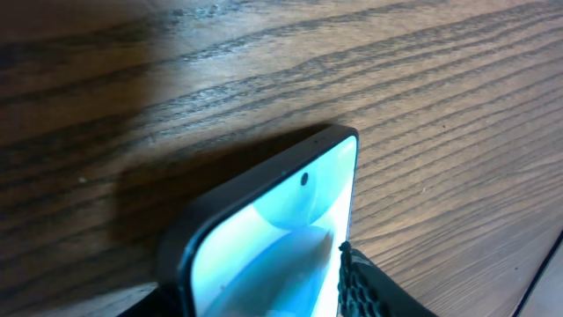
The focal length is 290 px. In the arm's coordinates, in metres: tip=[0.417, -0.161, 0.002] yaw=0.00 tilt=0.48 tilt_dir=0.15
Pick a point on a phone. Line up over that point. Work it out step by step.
Phone: pixel (249, 254)
Going straight down, the gripper lands at: (279, 260)
Offset right in the image ≈ -0.016 m
Offset up in the image ≈ 0.022 m
Image right, in the arm's axes = (cos(yaw), sin(yaw)) = (cos(0.00), sin(0.00)) = (1.000, 0.000)
Image up, in the arm's axes = (-sin(yaw), cos(yaw)) = (0.000, 1.000)
Move = offset right × image right + offset up × image up = -0.016 × (1.000, 0.000) + 0.022 × (0.000, 1.000) = (-0.016, 0.022) m
Goal = tip + move = (0.417, -0.161) + (-0.016, 0.022) = (0.401, -0.139) m
Length of the move = √((-0.016)² + 0.022²) = 0.027 m
Already lined up (within 0.02 m)? 0.027 ≥ 0.02, so no
